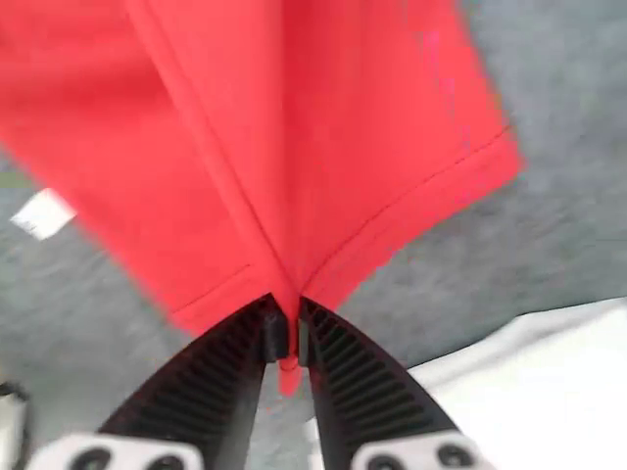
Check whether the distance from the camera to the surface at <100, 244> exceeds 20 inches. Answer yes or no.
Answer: No
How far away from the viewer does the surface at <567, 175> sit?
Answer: ~0.193 metres
